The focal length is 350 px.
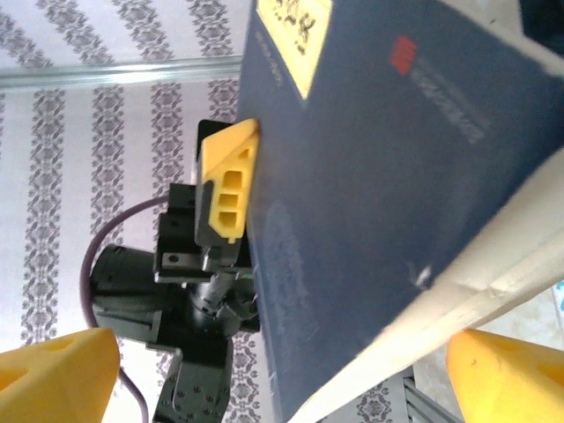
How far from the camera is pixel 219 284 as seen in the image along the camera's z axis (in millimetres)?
225

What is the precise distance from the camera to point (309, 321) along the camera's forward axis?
10.5 cm

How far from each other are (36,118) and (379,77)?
933mm

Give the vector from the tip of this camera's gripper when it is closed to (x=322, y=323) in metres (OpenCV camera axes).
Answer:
(0.011, -0.005, 0.004)

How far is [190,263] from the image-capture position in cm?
20.9

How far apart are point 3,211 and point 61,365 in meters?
0.871

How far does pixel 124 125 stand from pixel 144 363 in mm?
517

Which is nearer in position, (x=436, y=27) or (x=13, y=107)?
(x=436, y=27)

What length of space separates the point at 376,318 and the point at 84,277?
0.245 meters

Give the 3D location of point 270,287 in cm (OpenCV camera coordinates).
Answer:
(-0.5, 3.0, 14.2)

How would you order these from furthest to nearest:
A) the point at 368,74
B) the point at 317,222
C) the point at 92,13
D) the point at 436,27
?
the point at 92,13 > the point at 317,222 > the point at 368,74 > the point at 436,27

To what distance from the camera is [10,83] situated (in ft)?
2.546

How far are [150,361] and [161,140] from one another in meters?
0.471

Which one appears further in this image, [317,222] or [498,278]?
[317,222]

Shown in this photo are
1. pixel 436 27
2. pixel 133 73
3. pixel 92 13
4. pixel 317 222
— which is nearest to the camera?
pixel 436 27

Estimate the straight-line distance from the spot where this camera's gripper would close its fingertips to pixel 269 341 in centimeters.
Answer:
4.9

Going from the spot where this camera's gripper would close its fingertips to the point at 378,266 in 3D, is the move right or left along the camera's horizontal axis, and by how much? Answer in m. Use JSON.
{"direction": "right", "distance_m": 0.020}

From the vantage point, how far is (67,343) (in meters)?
0.080

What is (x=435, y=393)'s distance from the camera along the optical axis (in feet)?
1.881

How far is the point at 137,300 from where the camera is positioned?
258 millimetres

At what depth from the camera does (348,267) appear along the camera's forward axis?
0.087 m

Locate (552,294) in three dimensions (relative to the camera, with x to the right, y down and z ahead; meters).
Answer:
(0.250, 0.074, 0.318)

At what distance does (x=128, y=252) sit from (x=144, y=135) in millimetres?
585

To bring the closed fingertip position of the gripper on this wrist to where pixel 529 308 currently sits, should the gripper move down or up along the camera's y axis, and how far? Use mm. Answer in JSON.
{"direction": "down", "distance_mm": 60}

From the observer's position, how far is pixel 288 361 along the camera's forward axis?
0.119m

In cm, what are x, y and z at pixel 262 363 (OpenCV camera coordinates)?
(-4.0, 29.7, 69.2)
